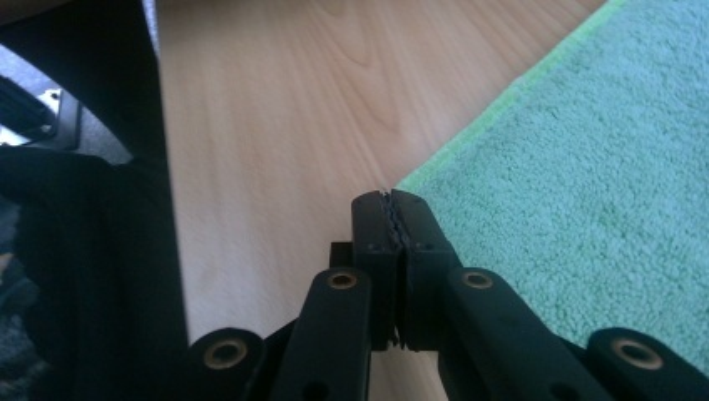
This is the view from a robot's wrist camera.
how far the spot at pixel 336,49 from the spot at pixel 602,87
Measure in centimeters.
About 11.8 cm.
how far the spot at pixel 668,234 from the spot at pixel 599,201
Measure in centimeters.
About 2.2 cm.
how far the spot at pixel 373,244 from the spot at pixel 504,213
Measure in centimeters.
About 7.3 cm.
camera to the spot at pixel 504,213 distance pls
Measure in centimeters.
About 13.2 cm.
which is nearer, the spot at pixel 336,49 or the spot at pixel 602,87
The spot at pixel 602,87.
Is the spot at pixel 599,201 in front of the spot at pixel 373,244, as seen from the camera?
No.
